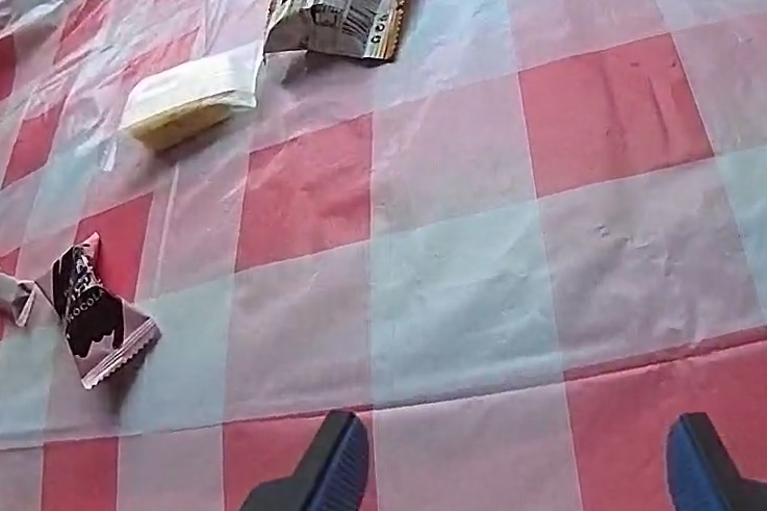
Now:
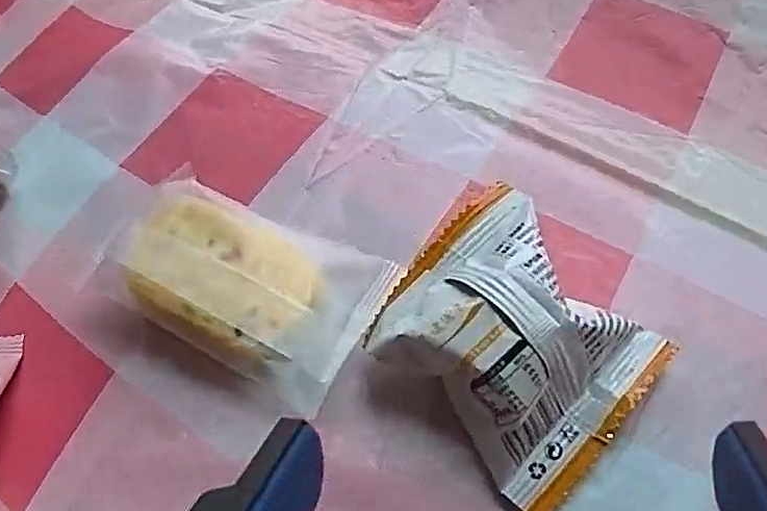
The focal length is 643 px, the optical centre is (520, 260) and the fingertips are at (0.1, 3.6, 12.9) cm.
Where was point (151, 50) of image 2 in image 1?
[85, 94]
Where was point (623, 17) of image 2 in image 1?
out of view
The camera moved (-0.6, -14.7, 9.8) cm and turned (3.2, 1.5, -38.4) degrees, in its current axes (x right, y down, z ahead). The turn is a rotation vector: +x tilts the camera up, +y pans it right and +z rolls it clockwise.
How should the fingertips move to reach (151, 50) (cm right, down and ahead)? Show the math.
Match in image 1: (85, 94)
Lens distortion: too large to triangulate
Depth: about 22.4 cm
Right of the camera: about -15.3 cm
Down from the camera: about -8.7 cm
Offset = (right, down, depth) - fingertips = (-15.3, -8.7, 22.4) - (0.1, 3.6, 12.9) = (-15.4, -12.3, 9.5) cm
Is that point where the fingertips would close? no
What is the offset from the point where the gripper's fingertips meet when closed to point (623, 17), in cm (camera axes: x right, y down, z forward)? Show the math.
Match in image 1: out of view, so can't triangulate
Depth: about 24.0 cm
Right of the camera: about 4.1 cm
Down from the camera: about -9.7 cm
Offset = (right, down, depth) - fingertips = (4.1, -9.7, 24.0) - (0.1, 3.6, 12.9) = (4.0, -13.3, 11.1) cm
Is that point where the fingertips would close? no
